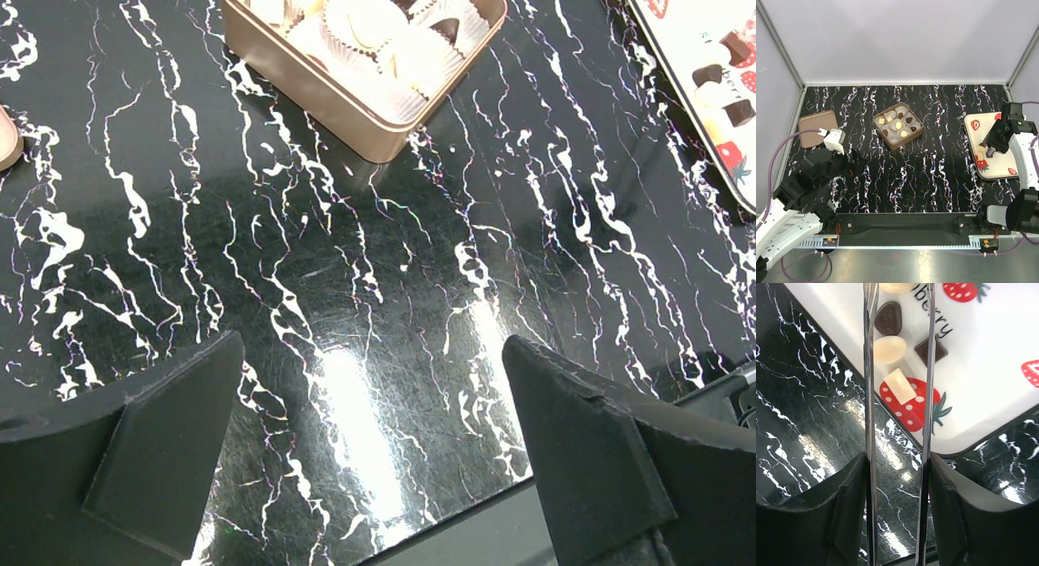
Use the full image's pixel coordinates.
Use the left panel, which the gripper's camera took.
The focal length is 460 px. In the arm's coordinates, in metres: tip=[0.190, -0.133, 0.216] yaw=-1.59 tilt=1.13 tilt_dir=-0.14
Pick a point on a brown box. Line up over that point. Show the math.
Brown box: pixel (331, 94)
Where the gripper would land: (304, 378)
Error right in the picture ≈ 0.003 m
Error up in the picture ≈ 0.211 m
Picture right, in the arm's axes = (cos(yaw), sin(yaw)) = (cos(-1.59), sin(-1.59)) = (-0.019, -1.000)
Picture up, in the arm's axes = (-sin(yaw), cos(yaw)) = (1.000, -0.019)
Move = error right × picture right + error up × picture up = 0.003 × (-0.019, -1.000) + 0.211 × (1.000, -0.019) = (0.211, -0.007) m
Goal = tip + move = (0.190, -0.133) + (0.211, -0.007) = (0.401, -0.140) m
Distance to move = √(0.211² + (-0.007)²) = 0.211 m
Already lined up (within 0.02 m)? 0.211 ≥ 0.02, so no
